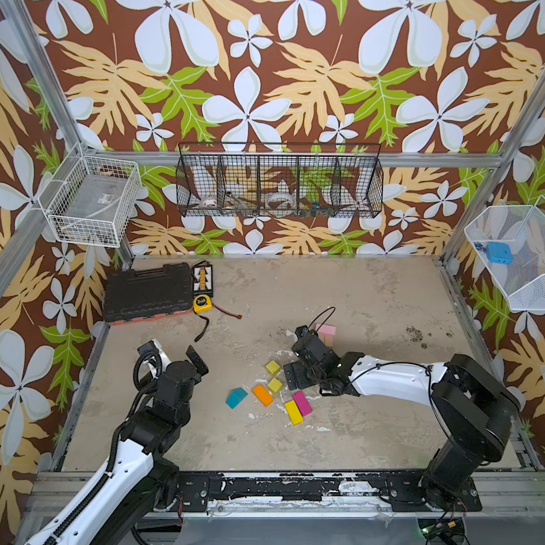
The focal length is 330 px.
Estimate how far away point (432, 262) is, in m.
1.226
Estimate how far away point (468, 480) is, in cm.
77.3
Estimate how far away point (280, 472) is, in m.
0.799
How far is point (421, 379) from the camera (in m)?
0.523
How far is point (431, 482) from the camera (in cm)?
65.5
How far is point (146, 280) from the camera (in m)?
1.108
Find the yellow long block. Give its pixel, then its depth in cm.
(294, 413), 86.6 cm
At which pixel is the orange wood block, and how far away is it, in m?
(258, 390), 0.902 m
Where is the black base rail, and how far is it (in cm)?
(377, 488), 76.6 cm
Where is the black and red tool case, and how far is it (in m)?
(129, 294), 1.065 m
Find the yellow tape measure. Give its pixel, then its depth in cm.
(202, 303), 106.6 cm
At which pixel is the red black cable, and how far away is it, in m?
(239, 316), 1.066 m
